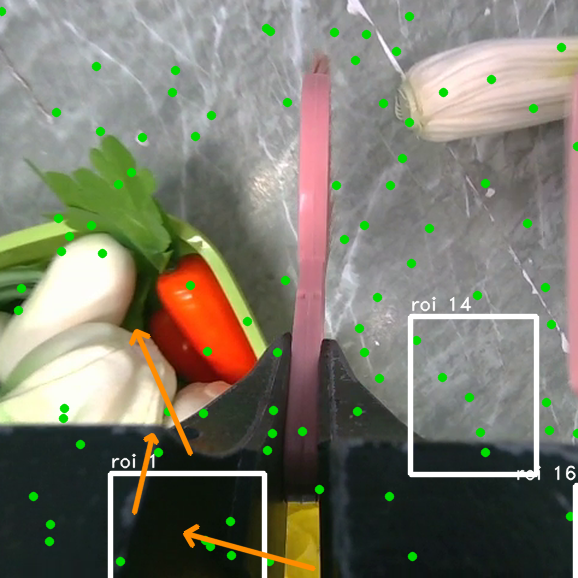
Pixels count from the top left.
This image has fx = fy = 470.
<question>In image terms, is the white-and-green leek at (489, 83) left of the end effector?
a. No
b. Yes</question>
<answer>a.</answer>
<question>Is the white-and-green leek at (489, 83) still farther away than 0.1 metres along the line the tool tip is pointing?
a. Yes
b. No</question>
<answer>a.</answer>
